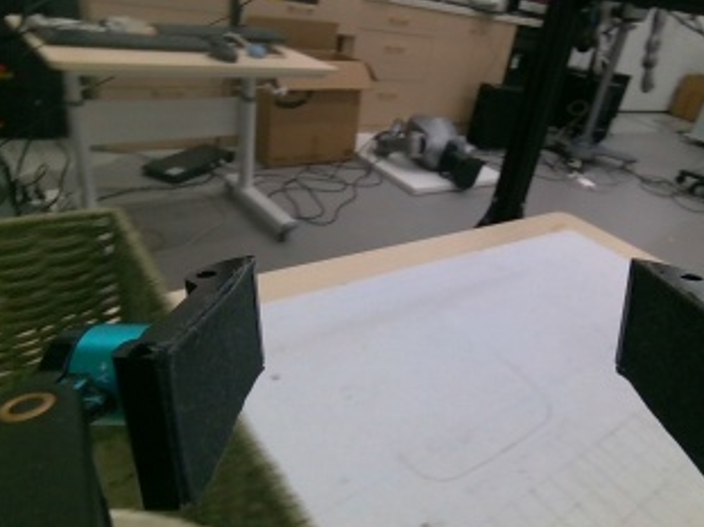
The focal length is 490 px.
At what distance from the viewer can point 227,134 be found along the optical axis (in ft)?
6.432

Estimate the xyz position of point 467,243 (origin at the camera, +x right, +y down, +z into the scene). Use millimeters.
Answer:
(156, -28, 651)

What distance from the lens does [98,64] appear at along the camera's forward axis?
121.4 cm

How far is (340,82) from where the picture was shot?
237.9cm

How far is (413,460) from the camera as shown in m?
0.331

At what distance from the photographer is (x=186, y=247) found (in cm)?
175.5

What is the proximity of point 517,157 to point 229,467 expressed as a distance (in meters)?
1.466

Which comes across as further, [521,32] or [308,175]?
[521,32]

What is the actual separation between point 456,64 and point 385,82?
1.858 ft

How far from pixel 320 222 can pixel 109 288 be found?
1716 mm

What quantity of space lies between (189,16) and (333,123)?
794mm

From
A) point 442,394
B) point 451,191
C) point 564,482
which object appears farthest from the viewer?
point 451,191

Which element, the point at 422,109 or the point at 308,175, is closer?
the point at 308,175

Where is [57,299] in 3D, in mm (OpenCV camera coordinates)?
(-189, 23, 331)

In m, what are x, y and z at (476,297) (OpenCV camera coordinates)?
(0.133, 0.036, 0.514)

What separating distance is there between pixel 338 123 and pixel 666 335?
2.570 m

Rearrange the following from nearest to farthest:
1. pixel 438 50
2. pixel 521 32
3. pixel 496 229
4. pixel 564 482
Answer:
pixel 564 482 → pixel 496 229 → pixel 438 50 → pixel 521 32

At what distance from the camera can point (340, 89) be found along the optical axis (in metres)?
2.419

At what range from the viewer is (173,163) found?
89.10 inches

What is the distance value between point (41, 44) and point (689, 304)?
5.076ft

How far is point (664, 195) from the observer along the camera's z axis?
9.706ft

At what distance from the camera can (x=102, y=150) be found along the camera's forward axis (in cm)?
241.5

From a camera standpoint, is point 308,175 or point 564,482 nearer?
point 564,482
